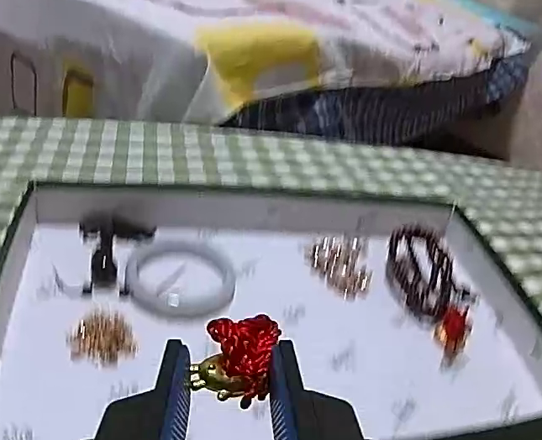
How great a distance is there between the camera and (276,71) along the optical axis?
2.147 feet

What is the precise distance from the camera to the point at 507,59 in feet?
4.765

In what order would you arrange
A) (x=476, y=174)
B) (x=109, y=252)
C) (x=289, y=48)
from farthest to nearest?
(x=289, y=48), (x=476, y=174), (x=109, y=252)

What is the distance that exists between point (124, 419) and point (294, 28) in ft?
2.205

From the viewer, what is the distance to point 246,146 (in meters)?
0.547

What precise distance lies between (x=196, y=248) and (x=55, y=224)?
0.104 meters

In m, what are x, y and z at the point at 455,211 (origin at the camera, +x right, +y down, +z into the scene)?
(0.151, -0.008, 0.408)

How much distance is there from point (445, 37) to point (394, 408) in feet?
3.852

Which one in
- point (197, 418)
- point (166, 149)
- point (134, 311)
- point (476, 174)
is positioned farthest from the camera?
point (476, 174)

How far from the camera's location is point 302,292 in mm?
336

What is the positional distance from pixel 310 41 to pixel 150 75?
0.231 meters

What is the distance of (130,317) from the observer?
0.948ft

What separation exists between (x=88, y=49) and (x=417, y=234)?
52.7cm

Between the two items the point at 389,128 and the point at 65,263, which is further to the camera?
the point at 389,128

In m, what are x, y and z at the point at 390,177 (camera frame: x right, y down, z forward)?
(0.127, -0.045, 0.542)

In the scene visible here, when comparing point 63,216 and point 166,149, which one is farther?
point 166,149

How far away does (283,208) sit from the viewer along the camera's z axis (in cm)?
37.9

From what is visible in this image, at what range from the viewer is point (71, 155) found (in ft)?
1.528

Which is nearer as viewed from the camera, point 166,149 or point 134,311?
point 134,311

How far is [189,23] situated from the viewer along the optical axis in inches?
23.88

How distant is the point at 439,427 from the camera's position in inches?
10.23

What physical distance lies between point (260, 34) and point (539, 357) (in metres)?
0.505

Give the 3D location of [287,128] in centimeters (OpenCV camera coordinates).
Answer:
(2.4, -12.7, 71.7)
